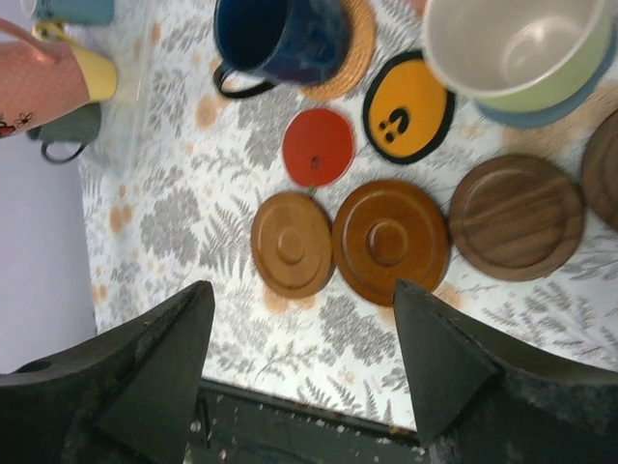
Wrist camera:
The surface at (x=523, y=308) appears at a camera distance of 29.9 centimetres.
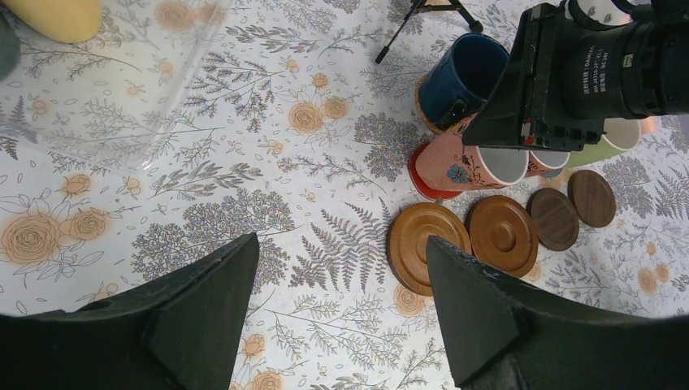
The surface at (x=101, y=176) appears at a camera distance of 32.5 centimetres.
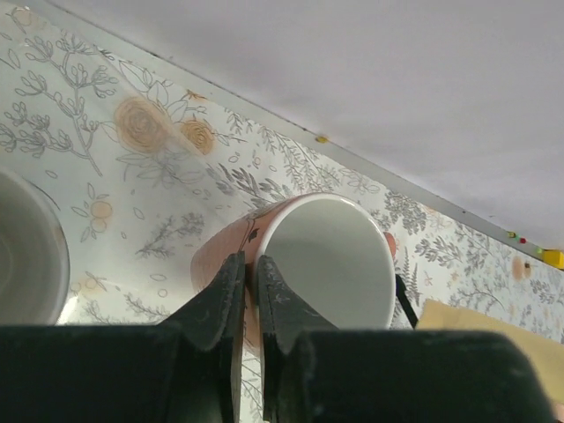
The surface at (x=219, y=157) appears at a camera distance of 29.3 centimetres.
